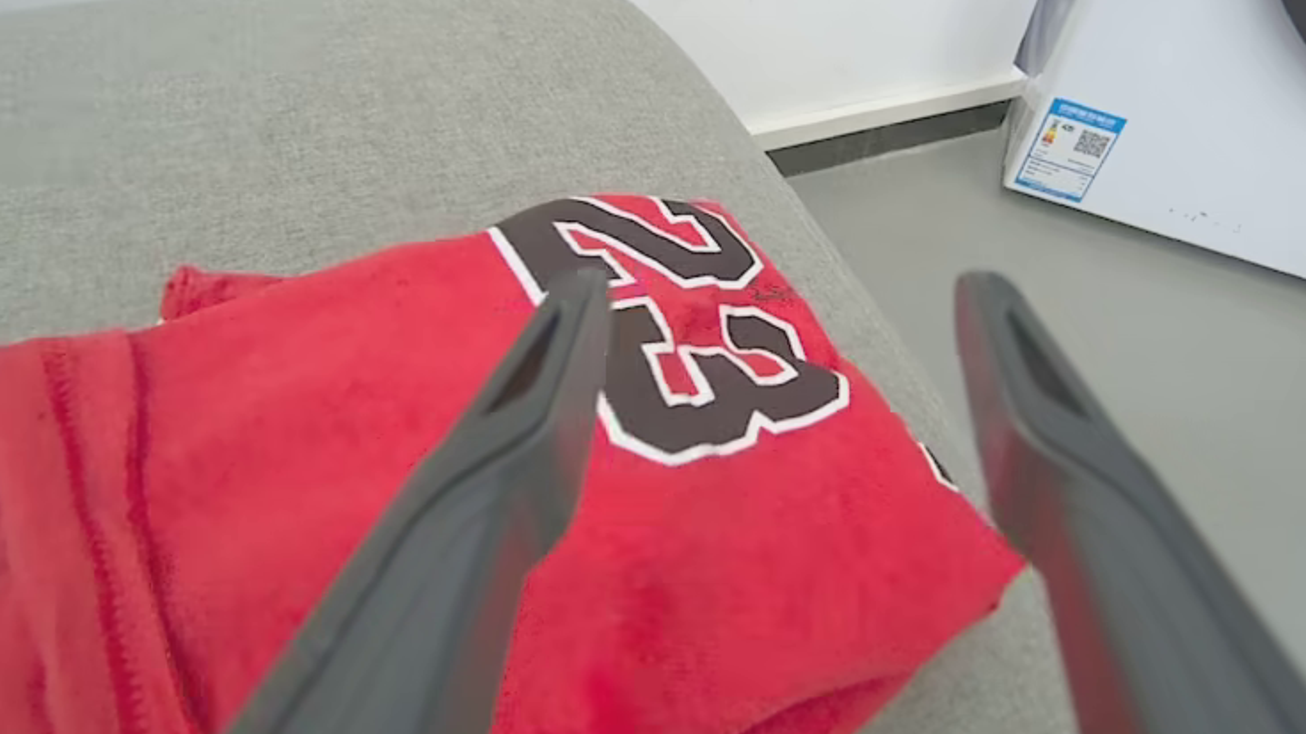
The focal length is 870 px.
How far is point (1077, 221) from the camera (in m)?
0.900
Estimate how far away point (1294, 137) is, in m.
0.766
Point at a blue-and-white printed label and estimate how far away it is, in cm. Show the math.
Position in the image: (1081, 134)
Edges: (1048, 195), (1090, 109)
Size in the image = √((1090 − 1048)² + (195 − 109)²) = 96 px
Actual size ≈ 9.3 cm
Distance from the camera = focal length × actual size ÷ size in the image = 870 × 9.3 ÷ 96 = 84.3 cm
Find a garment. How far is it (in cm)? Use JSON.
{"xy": [772, 564], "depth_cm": 18.0}
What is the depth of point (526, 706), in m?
0.155
